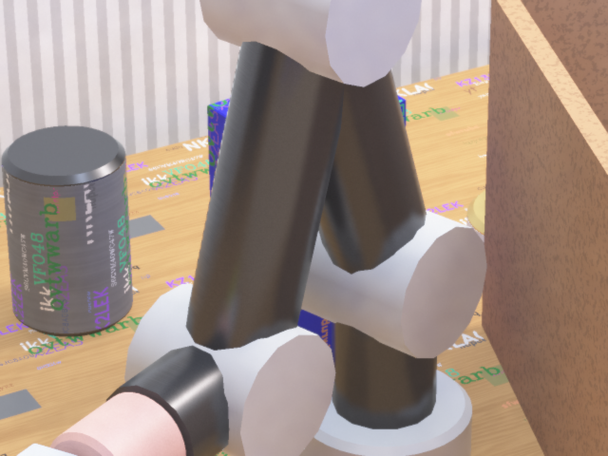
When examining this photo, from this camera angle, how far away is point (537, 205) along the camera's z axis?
1.34 metres

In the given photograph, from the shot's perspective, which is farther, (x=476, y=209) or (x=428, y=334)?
(x=476, y=209)

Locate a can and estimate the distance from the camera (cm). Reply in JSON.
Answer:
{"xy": [67, 230], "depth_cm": 145.6}

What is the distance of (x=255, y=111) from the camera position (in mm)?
1199

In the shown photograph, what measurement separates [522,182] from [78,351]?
297 millimetres

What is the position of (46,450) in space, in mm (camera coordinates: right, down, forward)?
(-125, 108, 1194)

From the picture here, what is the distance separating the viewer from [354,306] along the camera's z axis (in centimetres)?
129.7

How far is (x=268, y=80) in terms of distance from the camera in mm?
1190

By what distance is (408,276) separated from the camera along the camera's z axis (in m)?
1.27

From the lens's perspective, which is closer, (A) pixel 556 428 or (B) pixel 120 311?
(A) pixel 556 428

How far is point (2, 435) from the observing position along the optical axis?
140.2 cm

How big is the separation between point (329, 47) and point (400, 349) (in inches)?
8.35

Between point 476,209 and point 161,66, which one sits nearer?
point 476,209

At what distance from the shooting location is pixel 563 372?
4.331 feet

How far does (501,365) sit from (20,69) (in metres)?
0.42

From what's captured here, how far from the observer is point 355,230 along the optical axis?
1.27 meters

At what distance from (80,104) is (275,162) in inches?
20.87

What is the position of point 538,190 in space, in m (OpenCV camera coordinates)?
(0.127, -0.020, 1.337)
